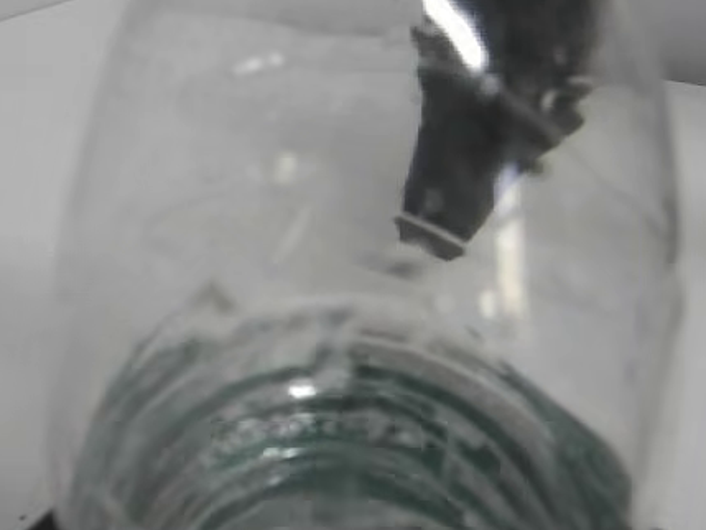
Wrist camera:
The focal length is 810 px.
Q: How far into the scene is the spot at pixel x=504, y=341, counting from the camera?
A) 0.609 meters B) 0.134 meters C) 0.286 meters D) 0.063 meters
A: C) 0.286 meters
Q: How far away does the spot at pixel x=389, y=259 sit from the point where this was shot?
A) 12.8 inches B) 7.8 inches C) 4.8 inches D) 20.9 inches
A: A) 12.8 inches
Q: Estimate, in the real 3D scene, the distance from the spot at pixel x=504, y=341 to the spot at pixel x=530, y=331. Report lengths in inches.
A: 0.5 inches
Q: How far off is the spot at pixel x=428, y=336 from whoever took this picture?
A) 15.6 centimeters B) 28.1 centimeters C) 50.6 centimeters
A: B) 28.1 centimeters
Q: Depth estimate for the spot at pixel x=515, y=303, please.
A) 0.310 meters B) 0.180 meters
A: A) 0.310 meters
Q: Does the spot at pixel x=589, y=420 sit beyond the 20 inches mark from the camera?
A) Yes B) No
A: B) No
